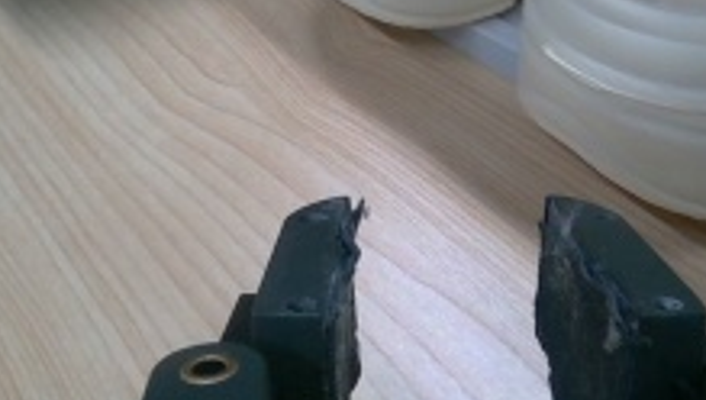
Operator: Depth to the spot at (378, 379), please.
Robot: approx. 167 millimeters
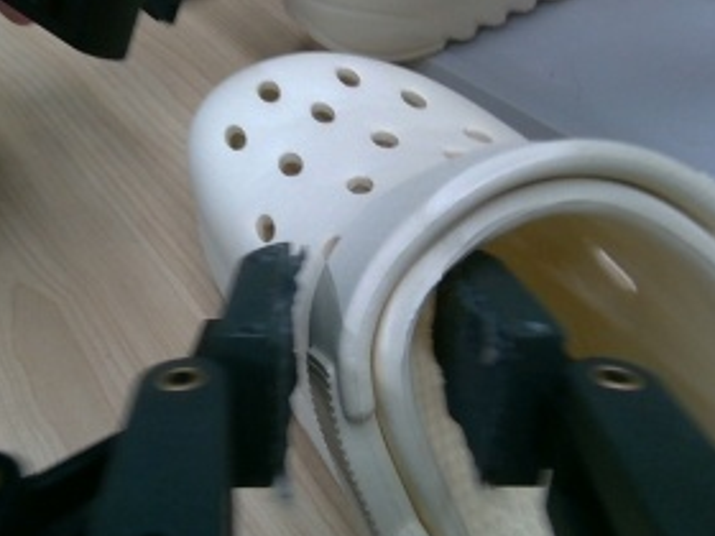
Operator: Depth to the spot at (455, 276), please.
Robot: approx. 88 millimeters
